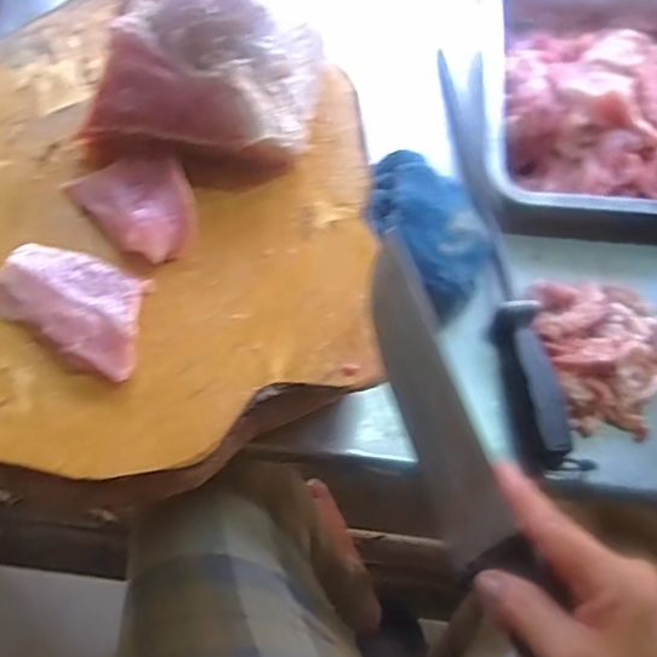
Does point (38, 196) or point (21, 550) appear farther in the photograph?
point (21, 550)

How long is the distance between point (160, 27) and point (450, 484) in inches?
13.62

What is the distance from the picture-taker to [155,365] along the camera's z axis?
42.6 centimetres

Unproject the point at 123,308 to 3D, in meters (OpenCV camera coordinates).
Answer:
(-0.133, -0.013, 0.429)

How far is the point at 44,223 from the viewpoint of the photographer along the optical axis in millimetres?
461

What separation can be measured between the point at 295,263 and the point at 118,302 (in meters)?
0.12

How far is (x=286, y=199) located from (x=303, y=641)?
0.33 m

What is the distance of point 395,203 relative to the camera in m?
0.58

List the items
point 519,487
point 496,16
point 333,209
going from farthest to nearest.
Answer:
1. point 496,16
2. point 333,209
3. point 519,487

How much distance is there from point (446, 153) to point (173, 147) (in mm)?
284

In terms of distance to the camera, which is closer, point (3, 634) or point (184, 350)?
point (184, 350)

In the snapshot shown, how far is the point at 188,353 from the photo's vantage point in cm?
43.4

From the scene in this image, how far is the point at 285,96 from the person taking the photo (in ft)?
1.57

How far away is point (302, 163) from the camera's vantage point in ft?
1.69

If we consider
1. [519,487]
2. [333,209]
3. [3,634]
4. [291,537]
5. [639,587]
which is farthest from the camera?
[3,634]

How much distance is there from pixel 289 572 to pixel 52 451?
227 millimetres

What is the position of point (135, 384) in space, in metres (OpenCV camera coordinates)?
(-0.123, 0.036, 0.419)

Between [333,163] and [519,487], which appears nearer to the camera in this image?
[519,487]

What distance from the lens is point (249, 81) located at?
0.46 metres

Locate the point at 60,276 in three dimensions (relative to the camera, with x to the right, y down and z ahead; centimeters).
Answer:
(-17.5, -3.4, 43.1)

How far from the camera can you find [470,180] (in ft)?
2.04

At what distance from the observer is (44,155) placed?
1.608ft

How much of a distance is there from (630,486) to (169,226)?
39.9cm
